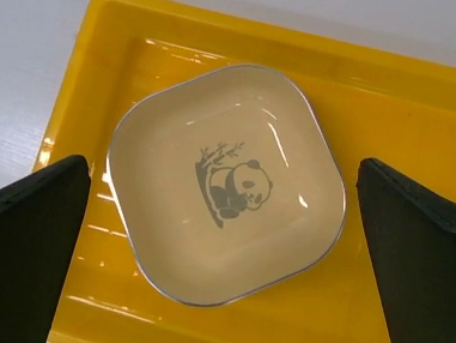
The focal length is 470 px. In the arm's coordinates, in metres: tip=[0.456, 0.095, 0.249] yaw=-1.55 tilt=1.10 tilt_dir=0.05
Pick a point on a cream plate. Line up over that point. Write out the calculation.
Cream plate: at (226, 182)
Going straight down, the gripper lands at: (245, 196)
Error right in the picture ≈ -0.013 m
Error up in the picture ≈ 0.009 m
Picture right, in the arm's axes = (cos(yaw), sin(yaw)) = (cos(-1.55), sin(-1.55)) = (0.021, -1.000)
Picture up, in the arm's axes = (-sin(yaw), cos(yaw)) = (1.000, 0.021)
Move = error right × picture right + error up × picture up = -0.013 × (0.021, -1.000) + 0.009 × (1.000, 0.021) = (0.009, 0.013) m
Goal = tip + move = (0.456, 0.095) + (0.009, 0.013) = (0.465, 0.108) m
Length of the move = √(0.009² + 0.013²) = 0.016 m
Lined up before the move (within 0.02 m)? 0.016 < 0.02, so yes
